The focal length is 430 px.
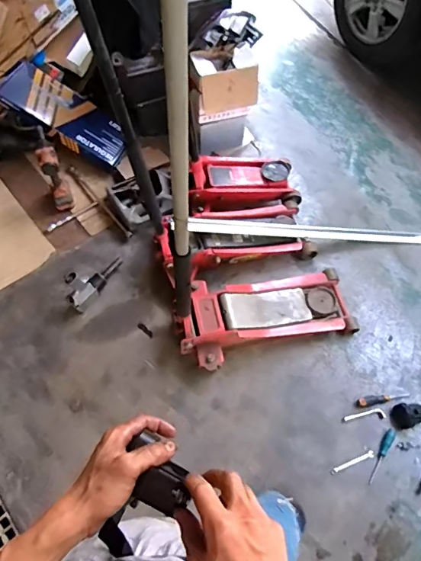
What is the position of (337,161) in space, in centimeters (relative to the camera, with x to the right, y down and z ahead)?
(58.5, -55.0, 196.5)

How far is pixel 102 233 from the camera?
1.777 metres

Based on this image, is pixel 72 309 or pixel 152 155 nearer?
pixel 72 309

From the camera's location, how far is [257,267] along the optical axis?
171.1 centimetres

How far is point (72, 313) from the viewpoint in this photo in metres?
1.580

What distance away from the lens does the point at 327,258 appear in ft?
5.668

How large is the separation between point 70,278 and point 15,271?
1.119 ft

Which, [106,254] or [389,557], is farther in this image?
[106,254]

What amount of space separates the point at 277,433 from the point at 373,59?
2058 millimetres

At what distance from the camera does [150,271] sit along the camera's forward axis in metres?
1.640

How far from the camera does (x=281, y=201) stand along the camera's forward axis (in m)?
1.771

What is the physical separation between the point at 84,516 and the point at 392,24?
8.339ft

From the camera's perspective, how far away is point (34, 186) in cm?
183.5

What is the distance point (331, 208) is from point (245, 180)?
0.397 meters

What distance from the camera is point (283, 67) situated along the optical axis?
7.770 feet

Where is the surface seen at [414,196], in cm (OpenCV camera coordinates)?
(93.8, -38.7, 196.1)

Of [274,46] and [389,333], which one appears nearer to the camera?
[389,333]

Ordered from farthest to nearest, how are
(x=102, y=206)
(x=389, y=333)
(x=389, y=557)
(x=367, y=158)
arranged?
(x=367, y=158), (x=102, y=206), (x=389, y=333), (x=389, y=557)

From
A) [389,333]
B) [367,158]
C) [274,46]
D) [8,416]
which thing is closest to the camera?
[8,416]

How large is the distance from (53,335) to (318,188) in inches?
49.84

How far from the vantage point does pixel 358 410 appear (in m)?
1.458

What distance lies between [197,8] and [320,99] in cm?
87.1

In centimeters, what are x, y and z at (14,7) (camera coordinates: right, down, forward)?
(-94.3, -131.8, 205.5)
